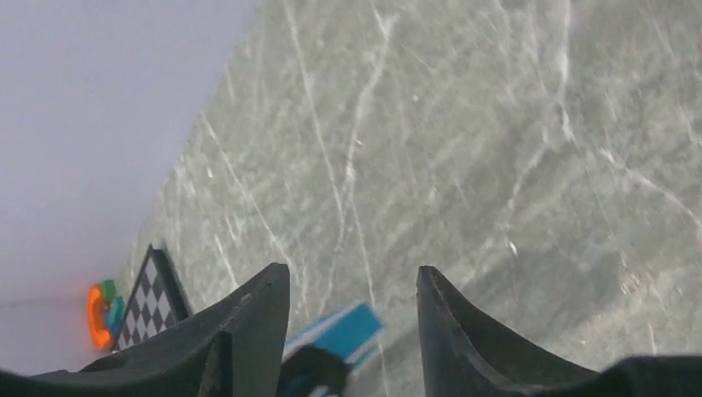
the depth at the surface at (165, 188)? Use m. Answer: 0.815 m
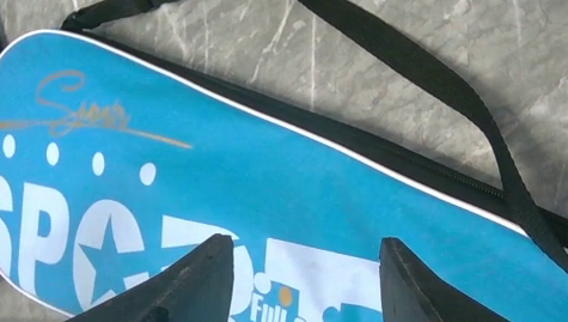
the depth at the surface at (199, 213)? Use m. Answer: 0.339 m
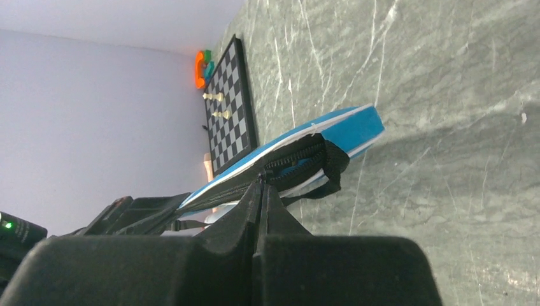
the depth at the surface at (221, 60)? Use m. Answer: 0.809 m
